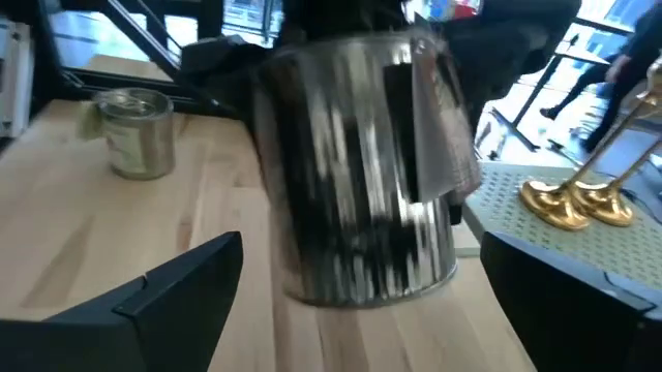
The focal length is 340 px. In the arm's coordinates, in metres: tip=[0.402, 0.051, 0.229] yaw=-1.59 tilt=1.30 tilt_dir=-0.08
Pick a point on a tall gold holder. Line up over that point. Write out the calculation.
Tall gold holder: pixel (562, 203)
Spot straight below the gripper: (356, 281)
Gap right in the image ≈ 0.220 m
Gap up in the image ≈ 0.166 m
Image right, in the arm's axes = (cos(yaw), sin(yaw)) = (cos(-1.59), sin(-1.59)) = (-0.019, -1.000)
Image up, in the arm's axes = (-sin(yaw), cos(yaw)) = (1.000, -0.019)
Move = gap right · image right + gap up · image up = 0.220 · (-0.019, -1.000) + 0.166 · (1.000, -0.019) = (0.162, -0.223) m
New position = tip + move = (0.402, 0.051) + (0.162, -0.223) = (0.564, -0.172) m
Length of the move = √(0.162² + (-0.223)²) = 0.276 m
Lined up already (within 0.02 m)? 0.276 ≥ 0.02, so no
